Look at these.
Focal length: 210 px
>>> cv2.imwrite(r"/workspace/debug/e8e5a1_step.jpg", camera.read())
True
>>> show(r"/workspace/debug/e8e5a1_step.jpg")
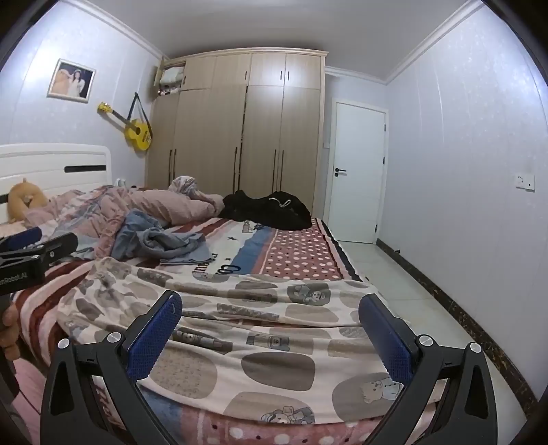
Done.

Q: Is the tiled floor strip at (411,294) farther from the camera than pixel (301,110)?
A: no
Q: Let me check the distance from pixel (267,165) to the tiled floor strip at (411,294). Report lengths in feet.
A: 6.3
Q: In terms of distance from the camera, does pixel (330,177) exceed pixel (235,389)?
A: yes
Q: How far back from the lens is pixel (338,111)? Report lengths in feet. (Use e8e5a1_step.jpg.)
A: 8.0
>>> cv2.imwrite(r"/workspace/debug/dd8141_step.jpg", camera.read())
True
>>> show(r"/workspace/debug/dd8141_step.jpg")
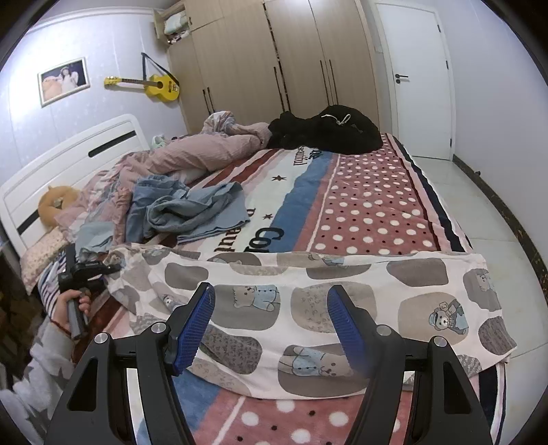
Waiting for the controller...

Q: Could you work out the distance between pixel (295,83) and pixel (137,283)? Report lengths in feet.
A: 6.4
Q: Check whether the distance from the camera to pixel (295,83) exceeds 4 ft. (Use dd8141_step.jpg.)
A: yes
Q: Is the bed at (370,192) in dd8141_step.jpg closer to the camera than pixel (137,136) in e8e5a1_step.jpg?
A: yes
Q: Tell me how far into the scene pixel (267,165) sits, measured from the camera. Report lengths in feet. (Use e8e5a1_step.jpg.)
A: 7.2
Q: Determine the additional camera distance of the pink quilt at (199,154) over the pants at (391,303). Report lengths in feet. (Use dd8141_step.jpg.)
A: 2.1
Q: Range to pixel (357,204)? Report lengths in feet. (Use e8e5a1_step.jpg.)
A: 9.1
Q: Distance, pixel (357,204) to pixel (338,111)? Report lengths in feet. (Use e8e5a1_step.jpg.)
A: 4.4
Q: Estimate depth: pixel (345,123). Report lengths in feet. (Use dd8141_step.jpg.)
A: 2.5
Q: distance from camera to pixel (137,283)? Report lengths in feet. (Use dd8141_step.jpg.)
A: 1.2
